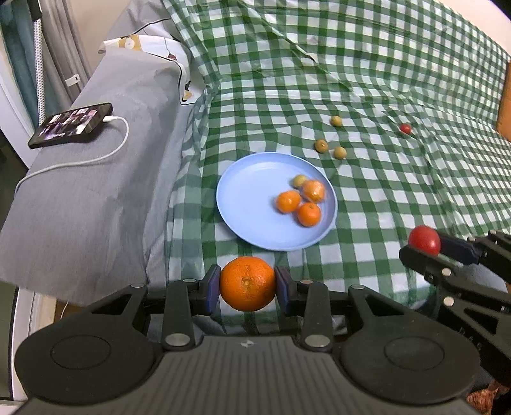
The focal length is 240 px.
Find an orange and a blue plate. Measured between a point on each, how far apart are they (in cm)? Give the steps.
Orange: at (247, 280), depth ≈ 12.9 cm
Blue plate: at (249, 188), depth ≈ 40.6 cm
Offset in the image plane ≈ 7.9 cm
Depth offset = 40.6 - 12.9 = 27.7 cm
Straight-line distance = √(offset in the image plane² + depth offset²) = √(7.9² + 27.7²) = 28.8 cm
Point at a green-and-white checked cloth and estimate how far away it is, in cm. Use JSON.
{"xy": [281, 66], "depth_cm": 57.9}
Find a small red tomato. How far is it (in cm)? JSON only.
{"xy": [423, 238], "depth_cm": 14.5}
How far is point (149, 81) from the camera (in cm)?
38.2
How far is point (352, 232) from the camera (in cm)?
36.9
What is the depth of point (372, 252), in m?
0.35
